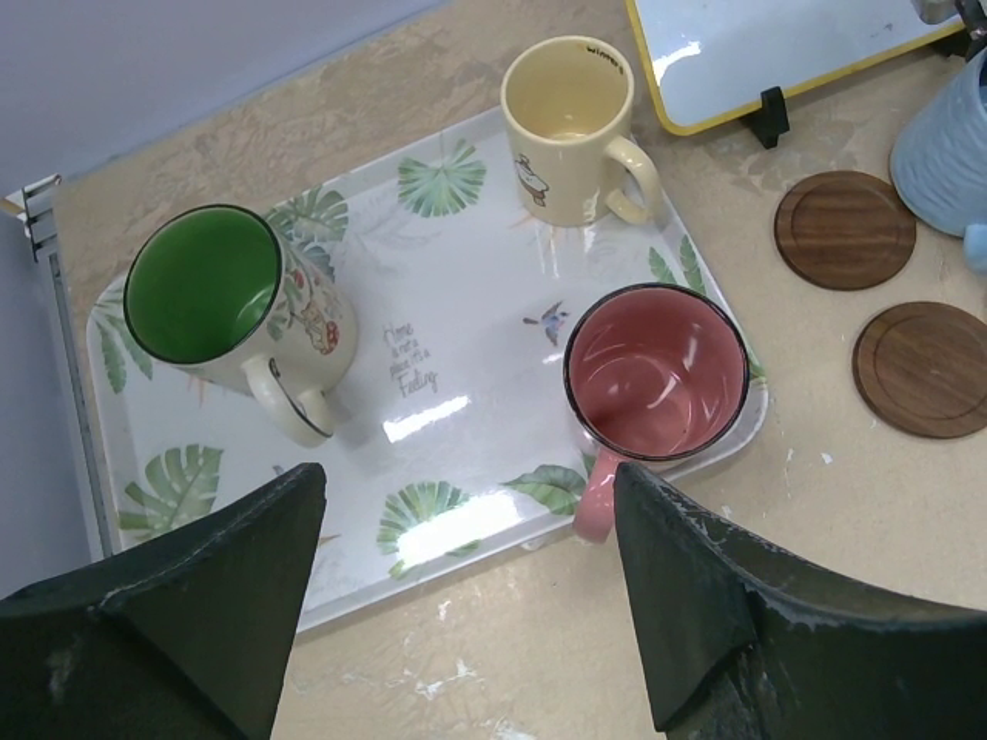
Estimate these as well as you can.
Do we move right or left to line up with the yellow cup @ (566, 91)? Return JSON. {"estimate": "right"}
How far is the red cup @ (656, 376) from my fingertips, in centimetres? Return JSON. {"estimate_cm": 26.7}
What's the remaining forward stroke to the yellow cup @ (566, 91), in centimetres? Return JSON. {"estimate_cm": 32.8}
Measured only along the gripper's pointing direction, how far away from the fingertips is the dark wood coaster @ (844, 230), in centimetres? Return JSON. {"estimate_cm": 26.4}
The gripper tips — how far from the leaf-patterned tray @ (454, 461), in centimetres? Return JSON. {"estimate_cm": 26.1}
